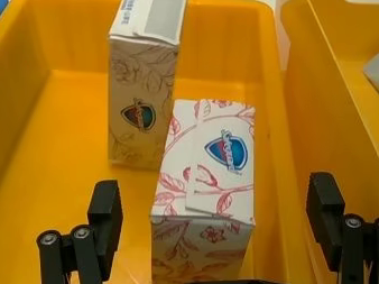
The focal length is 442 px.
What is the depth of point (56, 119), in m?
0.311
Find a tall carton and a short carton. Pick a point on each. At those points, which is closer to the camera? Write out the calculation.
Tall carton: at (143, 74), depth ≈ 22.5 cm
Short carton: at (204, 179), depth ≈ 14.9 cm
Comparison: 14.9 < 22.5
Closer to the camera: short carton
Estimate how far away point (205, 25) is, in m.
0.314
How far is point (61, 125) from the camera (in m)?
0.307
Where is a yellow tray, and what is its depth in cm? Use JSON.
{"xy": [12, 154], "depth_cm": 28.5}
